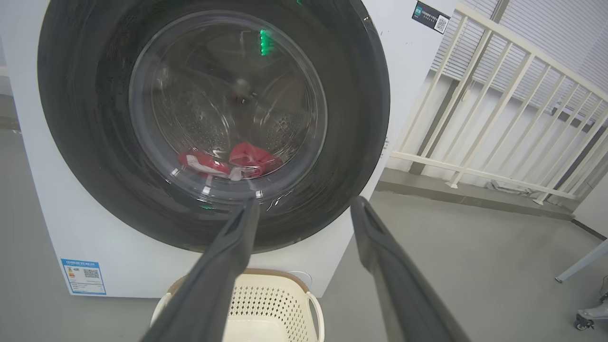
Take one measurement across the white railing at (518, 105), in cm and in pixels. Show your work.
Actual size ≈ 88.0 cm
Endpoints: (482, 177), (545, 53)
Size in pixels = √((545 − 482)² + (177 − 53)²) = 139 px
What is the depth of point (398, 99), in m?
0.40
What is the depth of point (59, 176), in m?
0.35
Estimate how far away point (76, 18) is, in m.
0.24
